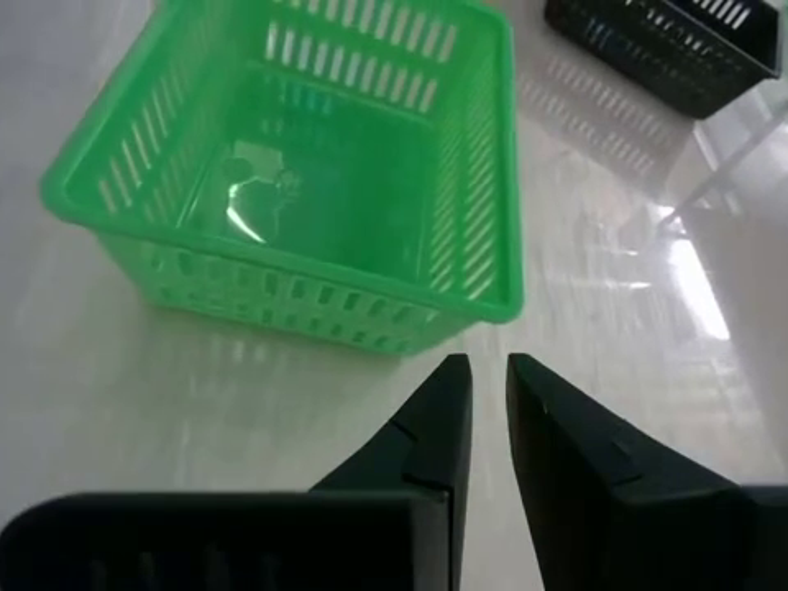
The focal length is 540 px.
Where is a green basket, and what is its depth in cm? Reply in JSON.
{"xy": [297, 173], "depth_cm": 21.8}
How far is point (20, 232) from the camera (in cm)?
16.7
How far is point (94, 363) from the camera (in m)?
0.16
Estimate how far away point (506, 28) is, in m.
0.22
